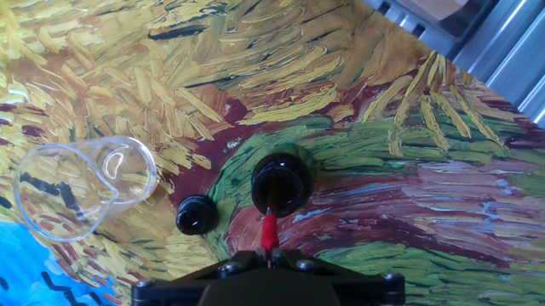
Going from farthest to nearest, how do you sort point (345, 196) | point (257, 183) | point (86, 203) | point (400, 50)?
point (86, 203) > point (345, 196) > point (400, 50) > point (257, 183)

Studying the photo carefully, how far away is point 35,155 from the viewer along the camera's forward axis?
44.2cm

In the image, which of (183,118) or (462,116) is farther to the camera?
(183,118)

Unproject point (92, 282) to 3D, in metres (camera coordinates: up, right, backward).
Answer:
(-0.157, -0.215, -0.455)

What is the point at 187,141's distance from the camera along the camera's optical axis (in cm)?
41.7

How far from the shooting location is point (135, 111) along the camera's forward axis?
0.420m

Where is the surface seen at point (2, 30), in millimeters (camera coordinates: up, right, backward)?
(132, -301, -425)

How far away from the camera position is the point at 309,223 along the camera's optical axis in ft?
1.357

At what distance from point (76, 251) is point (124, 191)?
0.099 m

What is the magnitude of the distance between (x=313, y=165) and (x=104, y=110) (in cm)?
23.7

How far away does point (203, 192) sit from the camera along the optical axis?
1.389ft

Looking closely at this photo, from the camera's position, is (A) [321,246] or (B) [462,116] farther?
(A) [321,246]

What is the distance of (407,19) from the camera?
0.374m

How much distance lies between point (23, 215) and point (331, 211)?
0.359m

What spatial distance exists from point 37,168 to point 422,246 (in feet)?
1.426

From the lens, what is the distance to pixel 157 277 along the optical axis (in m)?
0.444

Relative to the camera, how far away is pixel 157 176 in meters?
0.428

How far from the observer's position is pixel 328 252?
41.5 centimetres

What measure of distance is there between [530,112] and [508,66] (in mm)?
49

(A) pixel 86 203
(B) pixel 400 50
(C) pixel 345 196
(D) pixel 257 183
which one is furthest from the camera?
(A) pixel 86 203

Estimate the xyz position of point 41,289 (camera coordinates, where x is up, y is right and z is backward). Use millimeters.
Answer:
(-169, -282, -465)

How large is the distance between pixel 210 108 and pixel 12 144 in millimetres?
239
